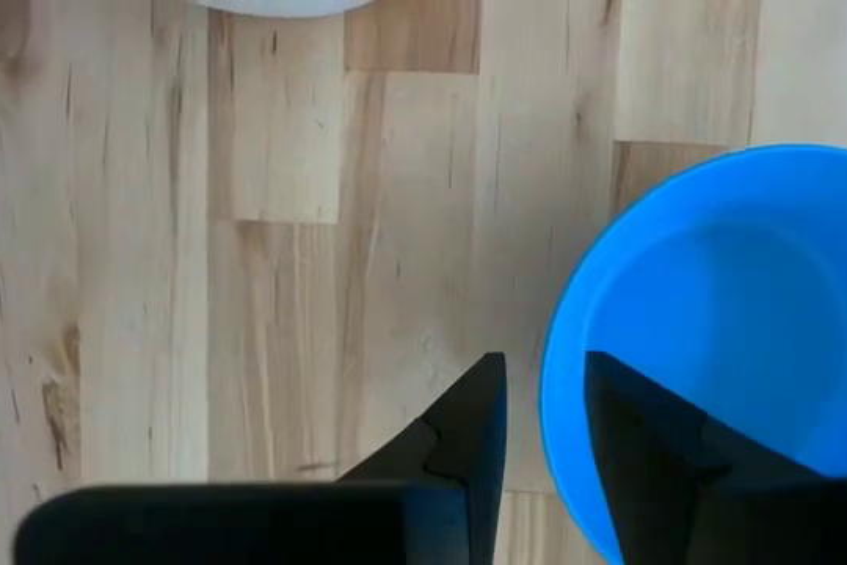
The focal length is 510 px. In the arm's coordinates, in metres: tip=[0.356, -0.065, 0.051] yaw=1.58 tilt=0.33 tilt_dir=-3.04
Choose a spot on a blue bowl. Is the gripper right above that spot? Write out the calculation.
Blue bowl: at (777, 314)
Spot straight below the gripper: (534, 334)
Offset right in the picture ≈ 0.081 m
Offset up in the picture ≈ 0.007 m
Picture right, in the arm's axes = (cos(yaw), sin(yaw)) = (cos(1.58), sin(1.58)) = (-0.009, 1.000)
Picture up, in the arm's axes = (-sin(yaw), cos(yaw)) = (-1.000, -0.009)
Move = offset right × picture right + offset up × picture up = 0.081 × (-0.009, 1.000) + 0.007 × (-1.000, -0.009) = (-0.008, 0.081) m
Target = tip + move = (0.356, -0.065) + (-0.008, 0.081) = (0.348, 0.016) m
Distance to move = √((-0.008)² + 0.081²) = 0.081 m
Lined up (within 0.02 m)? 0.081 ≥ 0.02, so no
